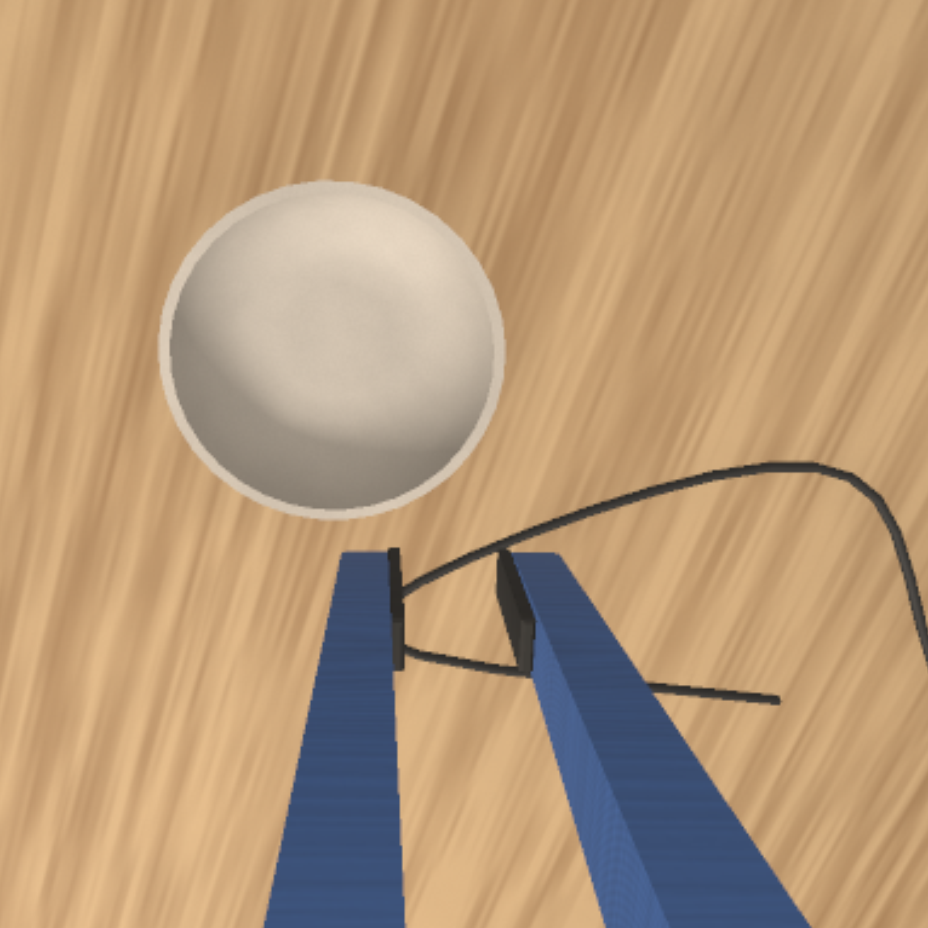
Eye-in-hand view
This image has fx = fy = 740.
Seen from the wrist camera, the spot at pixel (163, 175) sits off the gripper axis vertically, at 2 inches up.
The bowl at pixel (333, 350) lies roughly 5 inches from the fingertips.
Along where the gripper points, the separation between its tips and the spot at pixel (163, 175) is 5 inches.
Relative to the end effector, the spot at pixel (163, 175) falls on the left.
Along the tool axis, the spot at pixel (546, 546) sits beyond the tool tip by 5 inches.
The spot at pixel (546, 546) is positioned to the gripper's right.
